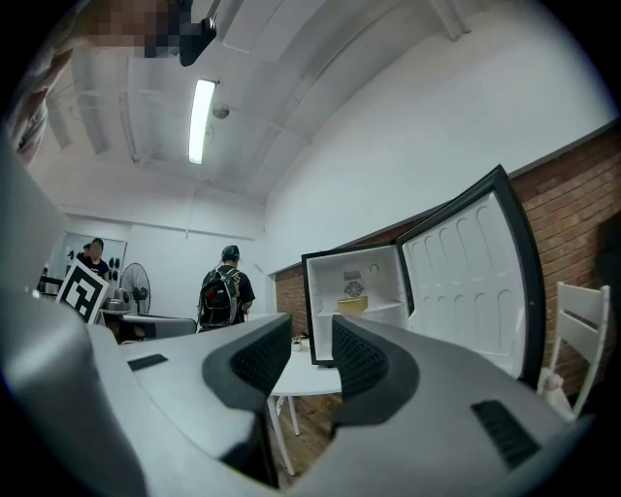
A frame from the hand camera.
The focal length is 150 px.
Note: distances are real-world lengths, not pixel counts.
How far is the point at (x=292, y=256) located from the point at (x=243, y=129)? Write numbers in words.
one hundred ninety centimetres

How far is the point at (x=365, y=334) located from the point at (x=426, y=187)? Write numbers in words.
one hundred five centimetres

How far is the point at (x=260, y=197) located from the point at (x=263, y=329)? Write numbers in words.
three hundred thirty-one centimetres

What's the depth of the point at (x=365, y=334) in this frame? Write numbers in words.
eight centimetres

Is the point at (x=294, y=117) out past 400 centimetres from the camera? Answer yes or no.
no

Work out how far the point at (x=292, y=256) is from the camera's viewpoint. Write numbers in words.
one hundred ninety-four centimetres

